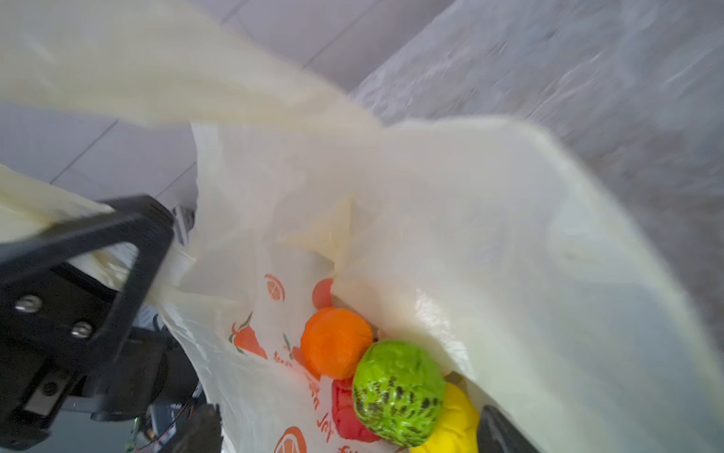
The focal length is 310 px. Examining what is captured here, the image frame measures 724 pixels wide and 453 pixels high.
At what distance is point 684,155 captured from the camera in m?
0.317

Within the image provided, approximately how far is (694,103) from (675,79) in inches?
1.37

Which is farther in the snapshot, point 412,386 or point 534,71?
point 534,71

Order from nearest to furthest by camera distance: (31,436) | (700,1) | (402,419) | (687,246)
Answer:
(31,436) < (402,419) < (687,246) < (700,1)

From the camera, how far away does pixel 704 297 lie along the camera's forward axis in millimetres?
269

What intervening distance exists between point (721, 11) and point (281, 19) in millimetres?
545

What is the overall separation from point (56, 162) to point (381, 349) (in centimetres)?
58.6

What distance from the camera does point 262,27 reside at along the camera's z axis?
0.503m

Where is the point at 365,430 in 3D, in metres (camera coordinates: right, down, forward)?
(0.002, 0.144, 0.229)

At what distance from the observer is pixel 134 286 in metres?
0.131

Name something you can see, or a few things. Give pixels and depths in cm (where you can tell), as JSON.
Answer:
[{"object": "yellow lemon", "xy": [449, 432], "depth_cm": 21.3}, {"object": "green bumpy ball", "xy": [398, 392], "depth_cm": 20.7}, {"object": "red ball", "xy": [348, 416]}]

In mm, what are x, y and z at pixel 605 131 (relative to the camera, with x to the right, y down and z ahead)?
(269, -98, 359)

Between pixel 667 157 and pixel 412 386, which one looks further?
pixel 667 157

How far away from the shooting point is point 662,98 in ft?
1.145

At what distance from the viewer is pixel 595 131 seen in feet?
1.190

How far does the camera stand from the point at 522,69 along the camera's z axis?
0.433 meters

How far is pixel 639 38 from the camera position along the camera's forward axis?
391mm

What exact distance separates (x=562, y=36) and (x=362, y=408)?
0.491 metres
